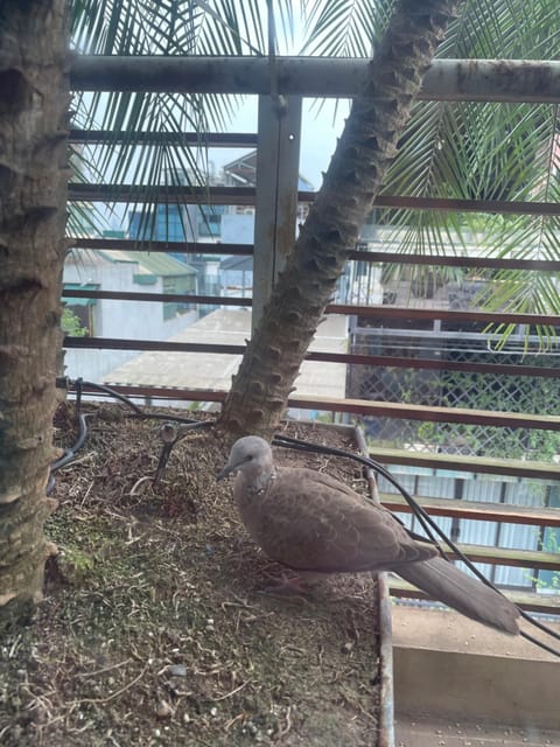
Of the pair the point at (x=543, y=49) and the point at (x=537, y=442), the one farther out is the point at (x=537, y=442).
The vertical metal post seen at (x=275, y=192) is at a depth of 105.2 centimetres.
The estimated depth of the horizontal wooden slat seen at (x=163, y=139) from the camera is 98.1 centimetres.
The depth at the point at (x=0, y=523) is 65.2 centimetres.
The distance from the camera to the point at (x=538, y=542) is 133.2 centimetres.
